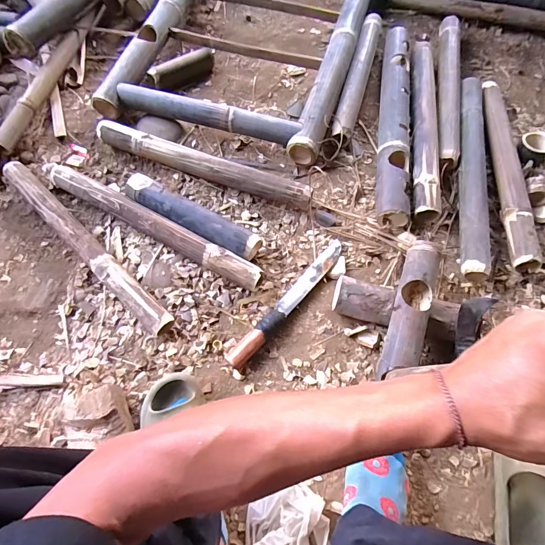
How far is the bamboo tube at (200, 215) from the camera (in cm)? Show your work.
Edge pixels: (126, 181), (257, 251)
Real size ≈ 32.7 cm
Apparent size = sqrt((257 - 126)^2 + (251 - 181)^2) = 149 px
Focal length ≈ 350 px
Depth = focal length * real size / apparent size = 350 * 32.7 / 149 = 76.8 cm
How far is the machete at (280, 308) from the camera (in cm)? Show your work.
Edge pixels: (341, 245), (230, 365)
Real size ≈ 33.2 cm
Apparent size = sqrt((341 - 230)^2 + (365 - 245)^2) = 163 px
Depth = focal length * real size / apparent size = 350 * 33.2 / 163 = 71.3 cm
